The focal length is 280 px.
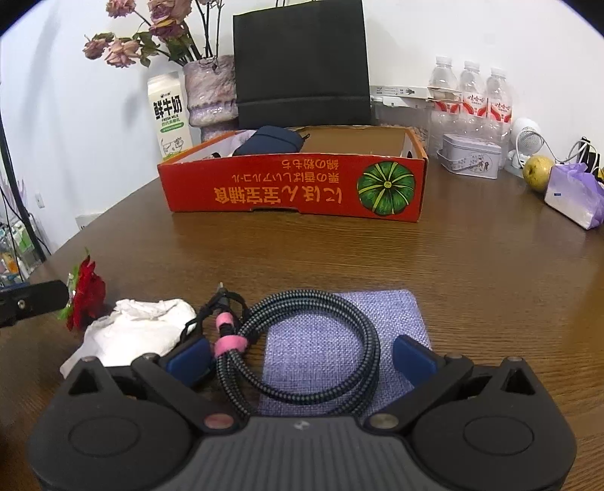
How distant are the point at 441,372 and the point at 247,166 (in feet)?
0.921

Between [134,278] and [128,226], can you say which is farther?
[128,226]

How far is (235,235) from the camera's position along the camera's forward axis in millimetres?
291

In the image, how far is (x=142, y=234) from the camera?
322 millimetres

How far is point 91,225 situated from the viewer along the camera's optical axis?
386mm

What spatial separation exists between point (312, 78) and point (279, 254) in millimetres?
369

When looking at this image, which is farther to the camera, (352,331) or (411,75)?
(411,75)

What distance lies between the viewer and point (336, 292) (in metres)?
0.206

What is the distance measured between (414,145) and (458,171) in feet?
0.570

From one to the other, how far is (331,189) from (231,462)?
0.275 m

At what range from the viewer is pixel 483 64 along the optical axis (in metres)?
0.373

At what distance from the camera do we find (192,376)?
10.5 cm

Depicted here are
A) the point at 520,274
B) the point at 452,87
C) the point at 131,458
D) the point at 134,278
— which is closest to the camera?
the point at 131,458

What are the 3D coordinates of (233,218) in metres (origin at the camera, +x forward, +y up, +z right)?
(0.325, 0.066, -0.084)

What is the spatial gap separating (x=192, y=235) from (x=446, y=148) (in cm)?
45.5

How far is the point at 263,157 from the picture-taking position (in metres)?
0.278

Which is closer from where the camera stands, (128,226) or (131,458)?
(131,458)

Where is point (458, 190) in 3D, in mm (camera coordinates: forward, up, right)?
(359, 123, 231)

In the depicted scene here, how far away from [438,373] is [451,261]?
18.0 centimetres

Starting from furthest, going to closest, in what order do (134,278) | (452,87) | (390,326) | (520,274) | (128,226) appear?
(452,87) > (128,226) > (134,278) > (520,274) > (390,326)

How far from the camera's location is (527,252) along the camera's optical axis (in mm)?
226

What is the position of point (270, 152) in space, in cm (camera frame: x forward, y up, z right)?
(31.4, 14.5, -4.0)

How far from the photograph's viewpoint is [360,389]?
0.411 ft
